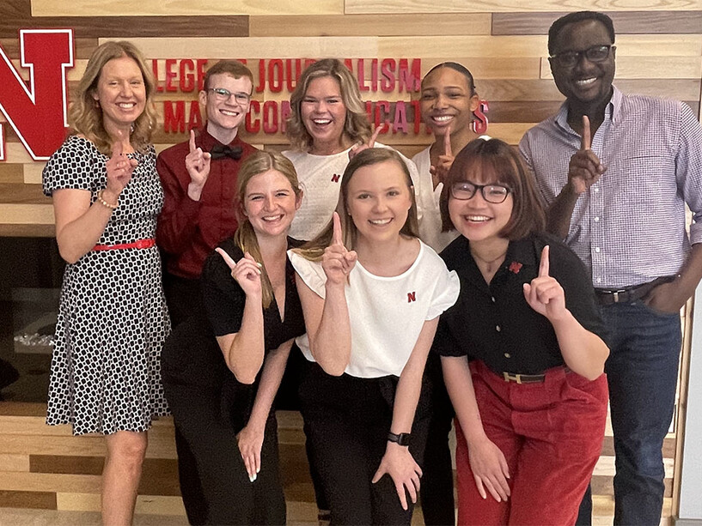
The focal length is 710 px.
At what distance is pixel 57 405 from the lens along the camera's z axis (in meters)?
2.36

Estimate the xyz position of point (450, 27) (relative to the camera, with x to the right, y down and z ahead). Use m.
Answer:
(0.34, -0.80, 2.40)

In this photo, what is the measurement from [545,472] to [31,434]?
2.01 m

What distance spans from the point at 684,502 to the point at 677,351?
2.08 feet

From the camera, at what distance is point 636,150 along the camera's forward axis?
7.14 feet

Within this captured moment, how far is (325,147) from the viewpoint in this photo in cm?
230

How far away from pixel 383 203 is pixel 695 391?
4.40 ft

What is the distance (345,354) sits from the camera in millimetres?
2072

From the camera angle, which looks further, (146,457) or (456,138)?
(146,457)

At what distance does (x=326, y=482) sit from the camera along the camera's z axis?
6.95ft

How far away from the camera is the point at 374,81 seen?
244cm

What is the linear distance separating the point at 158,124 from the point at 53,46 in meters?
0.50

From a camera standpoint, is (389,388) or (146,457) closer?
(389,388)

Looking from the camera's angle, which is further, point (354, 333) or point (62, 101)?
point (62, 101)

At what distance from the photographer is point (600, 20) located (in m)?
2.24

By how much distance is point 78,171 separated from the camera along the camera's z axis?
2.19 m

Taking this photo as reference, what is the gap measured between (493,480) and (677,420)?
32.8 inches

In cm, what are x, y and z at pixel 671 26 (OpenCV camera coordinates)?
(104, -77, 230)

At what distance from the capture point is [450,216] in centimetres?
216

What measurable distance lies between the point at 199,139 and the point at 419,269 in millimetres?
865

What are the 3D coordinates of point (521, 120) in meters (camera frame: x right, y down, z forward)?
(0.58, -0.48, 2.38)
